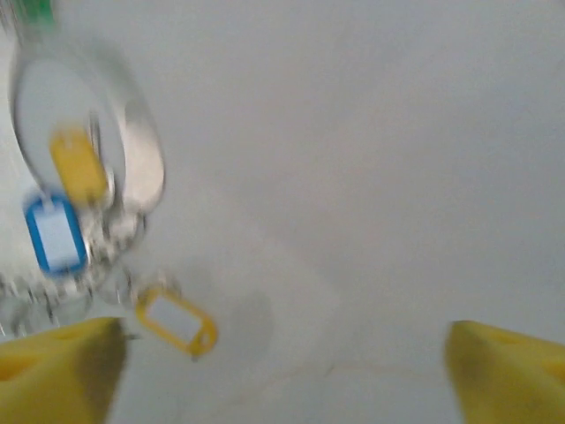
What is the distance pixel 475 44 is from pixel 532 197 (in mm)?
140

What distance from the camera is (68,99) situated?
8.03 inches

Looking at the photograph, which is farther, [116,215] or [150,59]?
[150,59]

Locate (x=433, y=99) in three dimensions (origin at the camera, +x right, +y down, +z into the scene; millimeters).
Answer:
(123, -90, 276)

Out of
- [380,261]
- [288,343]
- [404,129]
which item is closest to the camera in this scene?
[288,343]

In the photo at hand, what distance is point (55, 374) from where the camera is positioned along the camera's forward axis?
0.068m

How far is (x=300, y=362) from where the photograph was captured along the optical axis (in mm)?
210

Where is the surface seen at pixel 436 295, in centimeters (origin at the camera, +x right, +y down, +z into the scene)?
(11.0, 5.9, 24.3)

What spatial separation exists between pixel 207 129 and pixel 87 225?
91 millimetres

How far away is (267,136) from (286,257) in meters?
0.081

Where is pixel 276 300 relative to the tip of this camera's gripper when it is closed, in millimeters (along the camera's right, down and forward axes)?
(-4, 21, 120)

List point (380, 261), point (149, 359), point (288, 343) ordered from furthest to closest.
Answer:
1. point (380, 261)
2. point (288, 343)
3. point (149, 359)

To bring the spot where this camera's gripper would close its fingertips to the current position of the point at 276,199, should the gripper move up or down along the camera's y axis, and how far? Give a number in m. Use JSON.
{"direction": "up", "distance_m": 0.042}

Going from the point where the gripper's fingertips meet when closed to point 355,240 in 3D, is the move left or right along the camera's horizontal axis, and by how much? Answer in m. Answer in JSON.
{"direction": "right", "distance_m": 0.049}

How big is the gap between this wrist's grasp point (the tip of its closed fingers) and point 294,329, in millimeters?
125

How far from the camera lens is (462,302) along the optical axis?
247 mm

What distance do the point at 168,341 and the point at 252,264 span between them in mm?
64

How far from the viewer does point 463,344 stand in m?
0.087

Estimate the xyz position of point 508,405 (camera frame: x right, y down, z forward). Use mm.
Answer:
(47, 40, 70)

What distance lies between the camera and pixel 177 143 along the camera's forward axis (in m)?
0.216

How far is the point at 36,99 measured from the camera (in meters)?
0.199

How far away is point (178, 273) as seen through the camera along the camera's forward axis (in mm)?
202

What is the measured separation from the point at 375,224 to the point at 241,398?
139 millimetres

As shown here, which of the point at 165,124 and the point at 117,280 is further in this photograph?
the point at 165,124

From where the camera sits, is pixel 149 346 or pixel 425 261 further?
pixel 425 261

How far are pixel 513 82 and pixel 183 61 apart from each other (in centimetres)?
28.0

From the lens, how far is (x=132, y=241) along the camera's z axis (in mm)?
199
